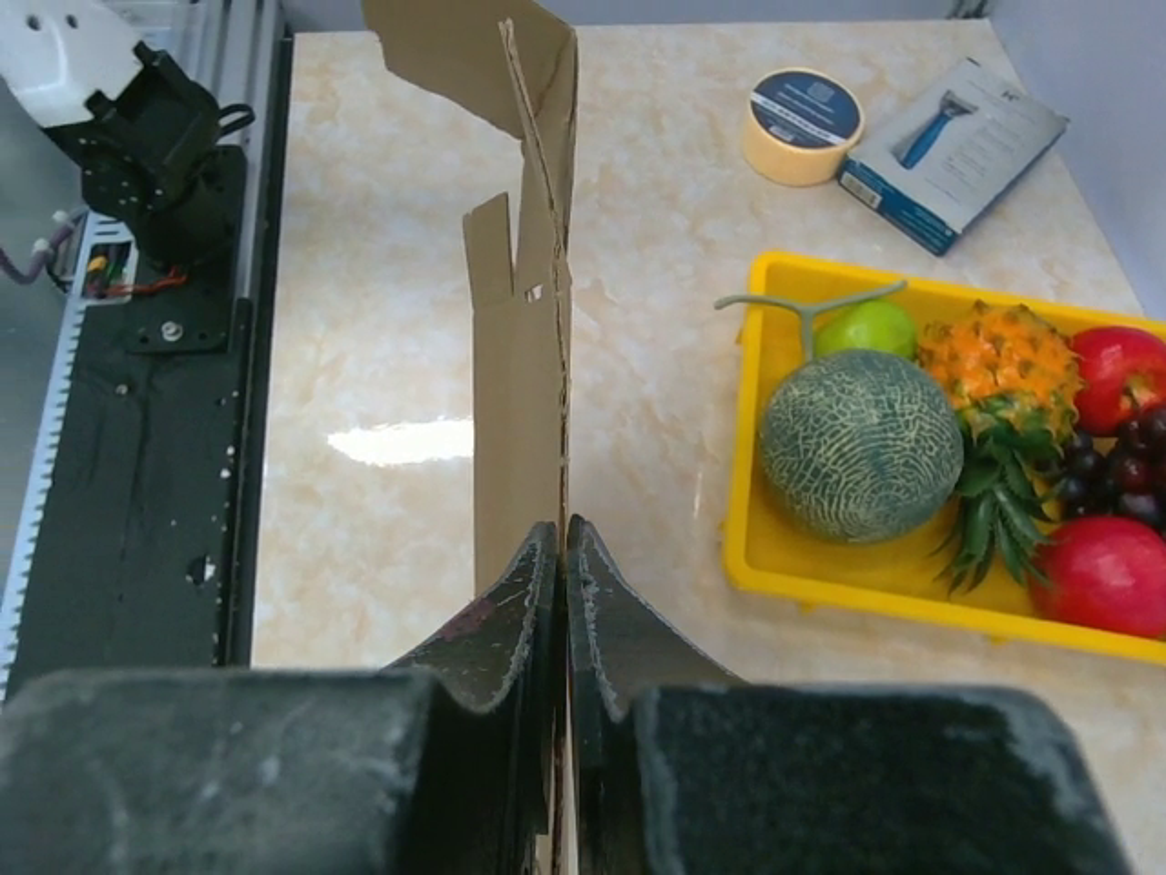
[request] What is the position of the tape roll in metres, measured from the camera along the axes x right, y down, z forward?
[reply] (0.188, -0.275, 0.602)
[request] Using the camera axes x right, y down, z forward, what are the x, y, z coordinates of the melon in metres?
[reply] (0.151, -0.001, 0.388)
